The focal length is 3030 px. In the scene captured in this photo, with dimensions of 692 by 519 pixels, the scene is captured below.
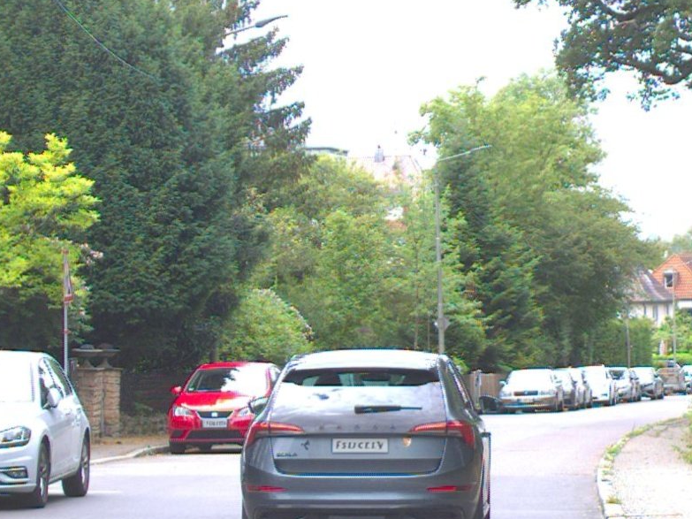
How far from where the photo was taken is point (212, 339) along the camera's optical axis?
5732 cm

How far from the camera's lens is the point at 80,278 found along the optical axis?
46798mm

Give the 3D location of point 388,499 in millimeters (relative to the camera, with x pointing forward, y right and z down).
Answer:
(20438, 286, 1614)

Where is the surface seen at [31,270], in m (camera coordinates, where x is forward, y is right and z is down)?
(44.65, -4.62, 0.15)

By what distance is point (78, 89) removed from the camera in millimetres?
50863

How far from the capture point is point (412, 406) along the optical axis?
67.6 ft

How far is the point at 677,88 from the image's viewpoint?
75.1 meters

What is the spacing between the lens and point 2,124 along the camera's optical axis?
169 ft

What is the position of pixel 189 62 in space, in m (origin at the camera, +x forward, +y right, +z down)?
(51.24, -2.64, -3.29)

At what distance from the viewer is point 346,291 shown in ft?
245

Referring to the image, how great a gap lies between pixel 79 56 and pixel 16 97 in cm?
129

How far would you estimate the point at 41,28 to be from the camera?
168 feet

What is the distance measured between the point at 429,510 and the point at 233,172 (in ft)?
103

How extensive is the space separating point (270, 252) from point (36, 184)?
9.82 m

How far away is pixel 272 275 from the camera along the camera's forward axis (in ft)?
199
